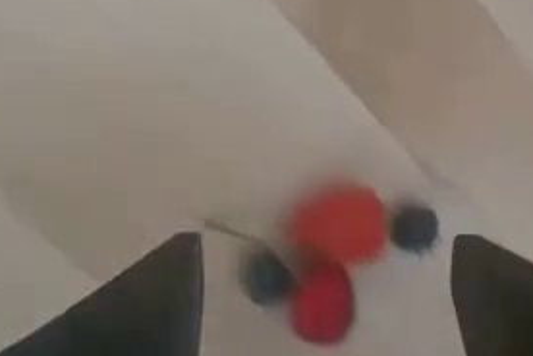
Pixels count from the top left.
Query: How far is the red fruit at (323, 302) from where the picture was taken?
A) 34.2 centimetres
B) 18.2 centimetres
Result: B) 18.2 centimetres
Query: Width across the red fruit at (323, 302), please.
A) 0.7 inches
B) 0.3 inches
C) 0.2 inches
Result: A) 0.7 inches
